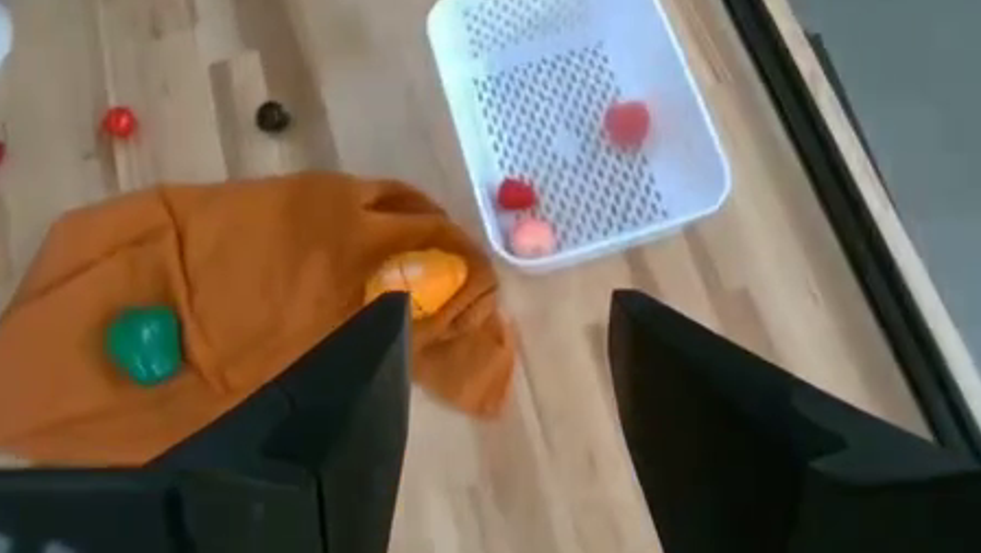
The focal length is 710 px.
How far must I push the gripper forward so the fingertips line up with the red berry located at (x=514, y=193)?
Something like 0.376 meters.
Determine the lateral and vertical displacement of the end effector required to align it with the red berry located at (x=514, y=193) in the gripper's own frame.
It's 0.031 meters right and 0.118 meters down.
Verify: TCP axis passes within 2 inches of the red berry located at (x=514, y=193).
no
